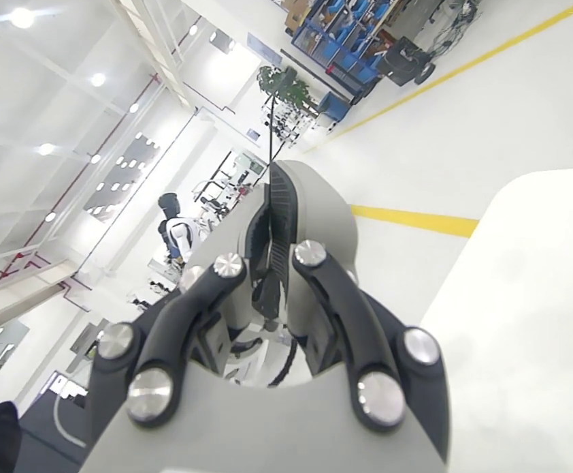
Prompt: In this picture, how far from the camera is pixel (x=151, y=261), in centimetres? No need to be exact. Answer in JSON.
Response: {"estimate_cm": 736}

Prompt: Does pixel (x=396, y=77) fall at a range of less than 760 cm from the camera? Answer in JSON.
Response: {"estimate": true}

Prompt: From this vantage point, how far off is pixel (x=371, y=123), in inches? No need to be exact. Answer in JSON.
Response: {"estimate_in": 148}

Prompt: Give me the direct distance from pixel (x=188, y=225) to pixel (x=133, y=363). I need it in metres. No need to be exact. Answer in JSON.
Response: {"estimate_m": 2.90}

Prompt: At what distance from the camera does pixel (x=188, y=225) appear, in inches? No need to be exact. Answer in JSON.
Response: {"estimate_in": 111}

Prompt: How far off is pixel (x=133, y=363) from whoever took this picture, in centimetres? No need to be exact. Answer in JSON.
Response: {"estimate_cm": 7}

